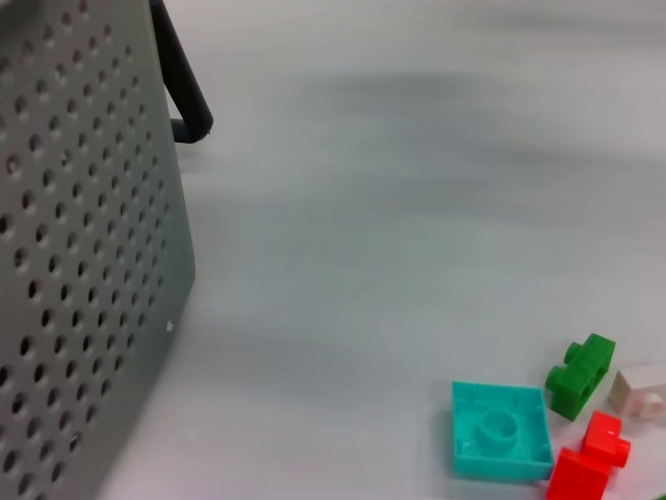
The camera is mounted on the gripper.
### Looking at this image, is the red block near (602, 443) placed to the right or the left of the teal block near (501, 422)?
right

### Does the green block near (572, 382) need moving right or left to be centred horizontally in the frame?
left

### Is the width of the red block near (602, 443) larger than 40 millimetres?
no

